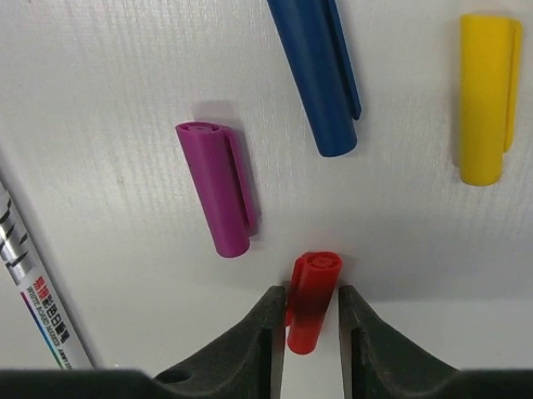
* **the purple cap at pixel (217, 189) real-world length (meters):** 0.040
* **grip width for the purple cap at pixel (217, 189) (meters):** 0.015
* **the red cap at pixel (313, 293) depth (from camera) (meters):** 0.139
